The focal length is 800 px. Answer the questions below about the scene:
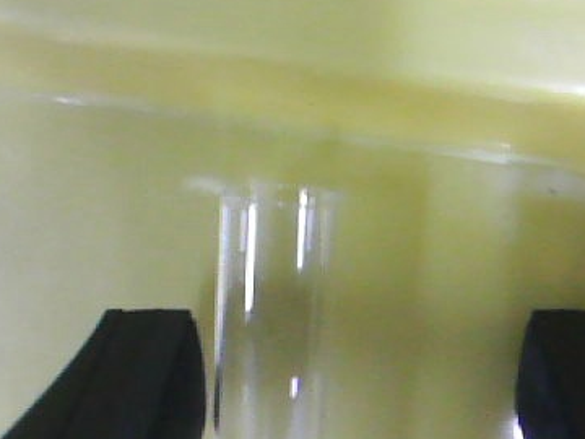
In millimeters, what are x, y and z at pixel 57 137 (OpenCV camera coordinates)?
(-40, -14, 141)

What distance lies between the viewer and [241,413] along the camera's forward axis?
145 mm

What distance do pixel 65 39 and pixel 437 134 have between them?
55 millimetres

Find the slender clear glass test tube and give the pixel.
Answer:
(272, 347)

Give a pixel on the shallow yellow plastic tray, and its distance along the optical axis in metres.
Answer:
(519, 70), 0.098 metres

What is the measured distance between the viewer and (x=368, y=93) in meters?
0.107

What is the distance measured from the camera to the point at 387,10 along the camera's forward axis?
100 millimetres

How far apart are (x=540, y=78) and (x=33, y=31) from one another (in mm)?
67

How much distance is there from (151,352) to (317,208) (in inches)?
1.63

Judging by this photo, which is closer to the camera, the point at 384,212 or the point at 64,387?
the point at 64,387

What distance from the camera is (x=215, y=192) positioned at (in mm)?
138

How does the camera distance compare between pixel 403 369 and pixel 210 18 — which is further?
pixel 403 369

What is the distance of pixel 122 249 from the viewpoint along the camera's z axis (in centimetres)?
14.3

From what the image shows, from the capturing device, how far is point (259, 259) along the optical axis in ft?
0.457

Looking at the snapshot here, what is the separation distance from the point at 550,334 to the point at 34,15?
0.267 feet

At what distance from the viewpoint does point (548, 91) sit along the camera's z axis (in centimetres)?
9.8

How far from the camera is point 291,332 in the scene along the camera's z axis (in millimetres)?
141

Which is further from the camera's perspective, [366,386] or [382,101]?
[366,386]

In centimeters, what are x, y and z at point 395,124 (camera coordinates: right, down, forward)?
(1.6, -1.4, 12.1)
